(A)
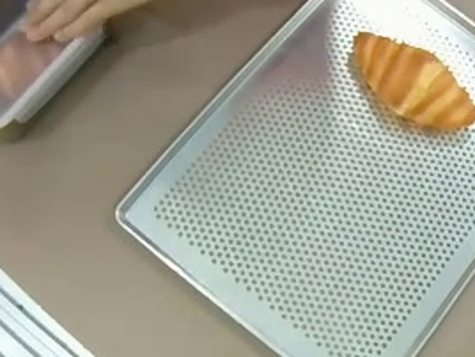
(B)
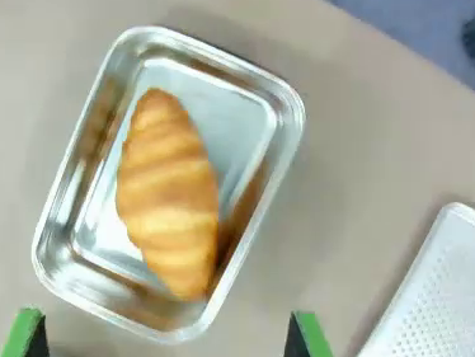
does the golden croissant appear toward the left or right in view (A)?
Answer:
right
